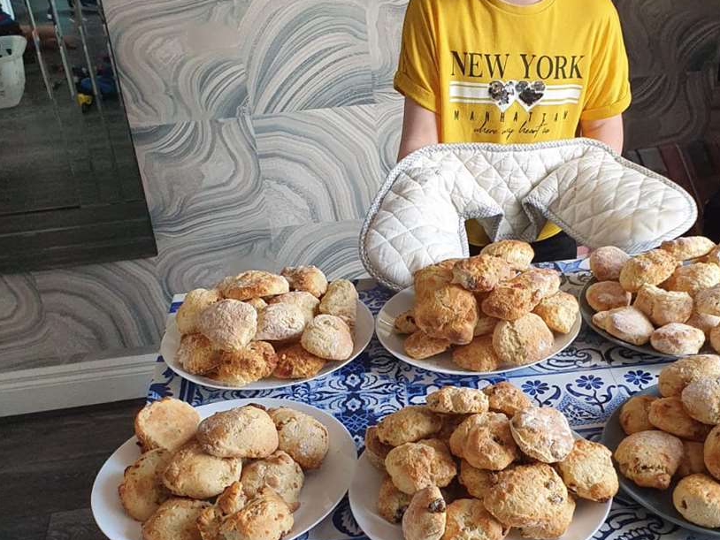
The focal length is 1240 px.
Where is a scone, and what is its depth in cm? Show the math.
Position in the image: (525, 494)
Opposite edges: (487, 507), (563, 482)
Size in pixels = √((563 − 487)² + (507 − 482)²) = 80 px
Physical size ≈ 7.5 cm
Depth = focal length × physical size ÷ size in pixels = 1240 × 7.5 ÷ 80 = 116.2 cm
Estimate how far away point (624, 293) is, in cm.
150.1
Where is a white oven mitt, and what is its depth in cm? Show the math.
Position in the image: (517, 201)
Opposite edges: (369, 215), (685, 189)
Size in pixels = √((685 − 369)² + (215 − 189)²) = 317 px
Physical size ≈ 42.6 cm
Depth = focal length × physical size ÷ size in pixels = 1240 × 42.6 ÷ 317 = 166.6 cm
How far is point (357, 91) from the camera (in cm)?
241.6
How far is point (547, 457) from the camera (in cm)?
117.6
